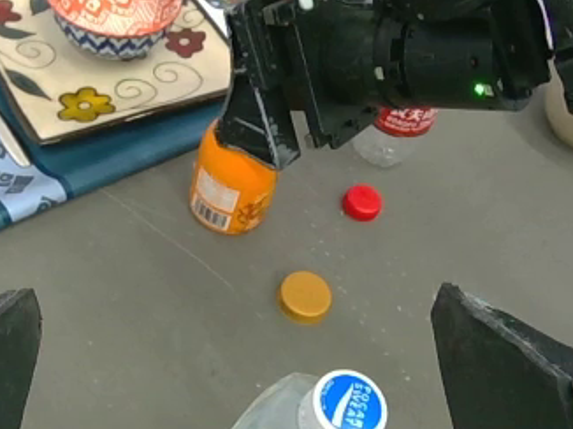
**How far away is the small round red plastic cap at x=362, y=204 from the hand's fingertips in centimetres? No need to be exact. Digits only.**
44

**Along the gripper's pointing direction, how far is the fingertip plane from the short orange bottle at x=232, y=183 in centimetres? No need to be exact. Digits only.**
25

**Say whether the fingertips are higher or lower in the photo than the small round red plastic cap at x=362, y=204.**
lower

